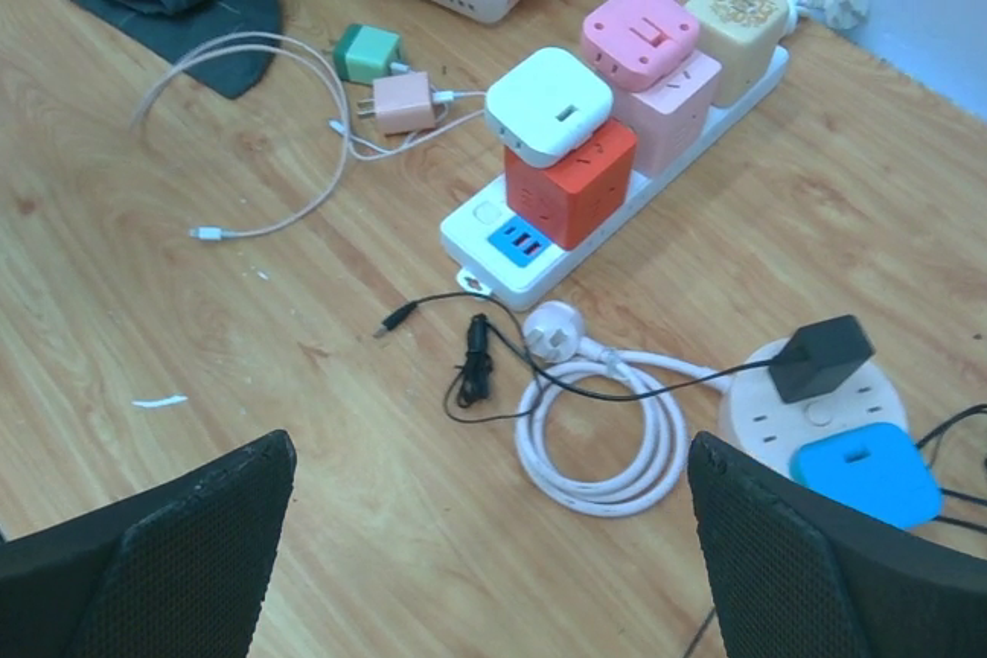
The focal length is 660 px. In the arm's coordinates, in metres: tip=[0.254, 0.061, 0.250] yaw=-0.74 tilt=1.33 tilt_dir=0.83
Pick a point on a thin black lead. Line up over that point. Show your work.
Thin black lead: at (472, 373)
Spot straight below the gripper: (490, 591)
Gap right in the picture: about -0.015 m
Gap up in the picture: about 0.127 m
Picture right, in the arm's axes = (cos(yaw), sin(yaw)) = (cos(-0.74), sin(-0.74)) = (0.738, -0.674)
Picture up, in the arm's axes = (-sin(yaw), cos(yaw)) = (0.674, 0.738)
Move = gap right * picture right + gap up * picture up = -0.015 * (0.738, -0.674) + 0.127 * (0.674, 0.738) = (0.075, 0.104) m
New position = tip + move = (0.254, 0.061) + (0.075, 0.104) = (0.329, 0.165) m
Distance to move = sqrt(0.075^2 + 0.104^2) = 0.128 m
Lined up before moving (within 0.02 m)? 0.128 >= 0.02, so no
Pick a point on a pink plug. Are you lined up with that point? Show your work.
Pink plug: at (640, 43)
Spot straight below the gripper: (490, 591)
Gap right in the picture: about 0.082 m
Gap up in the picture: about 0.301 m
Picture right, in the arm's axes = (cos(yaw), sin(yaw)) = (cos(-0.74), sin(-0.74)) = (0.738, -0.674)
Picture up, in the arm's axes = (-sin(yaw), cos(yaw)) = (0.674, 0.738)
Move = gap right * picture right + gap up * picture up = 0.082 * (0.738, -0.674) + 0.301 * (0.674, 0.738) = (0.263, 0.167) m
New position = tip + move = (0.254, 0.061) + (0.263, 0.167) = (0.517, 0.228) m
Distance to move = sqrt(0.263^2 + 0.167^2) = 0.312 m
Lined up (within 0.02 m)? 0.312 >= 0.02, so no
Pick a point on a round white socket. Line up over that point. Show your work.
Round white socket: at (827, 408)
Spot straight below the gripper: (490, 591)
Gap right in the picture: about 0.191 m
Gap up in the picture: about 0.097 m
Picture right, in the arm's axes = (cos(yaw), sin(yaw)) = (cos(-0.74), sin(-0.74)) = (0.738, -0.674)
Picture up, in the arm's axes = (-sin(yaw), cos(yaw)) = (0.674, 0.738)
Move = gap right * picture right + gap up * picture up = 0.191 * (0.738, -0.674) + 0.097 * (0.674, 0.738) = (0.206, -0.057) m
New position = tip + move = (0.254, 0.061) + (0.206, -0.057) = (0.460, 0.004) m
Distance to move = sqrt(0.206^2 + (-0.057)^2) = 0.214 m
Lined up before moving (within 0.02 m)? 0.214 >= 0.02, so no
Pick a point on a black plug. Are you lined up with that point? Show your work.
Black plug: at (820, 358)
Spot straight below the gripper: (490, 591)
Gap right in the picture: about 0.167 m
Gap up in the picture: about 0.105 m
Picture right, in the arm's axes = (cos(yaw), sin(yaw)) = (cos(-0.74), sin(-0.74)) = (0.738, -0.674)
Picture up, in the arm's axes = (-sin(yaw), cos(yaw)) = (0.674, 0.738)
Move = gap right * picture right + gap up * picture up = 0.167 * (0.738, -0.674) + 0.105 * (0.674, 0.738) = (0.194, -0.035) m
New position = tip + move = (0.254, 0.061) + (0.194, -0.035) = (0.448, 0.026) m
Distance to move = sqrt(0.194^2 + (-0.035)^2) = 0.197 m
Lined up (within 0.02 m)? 0.197 >= 0.02, so no
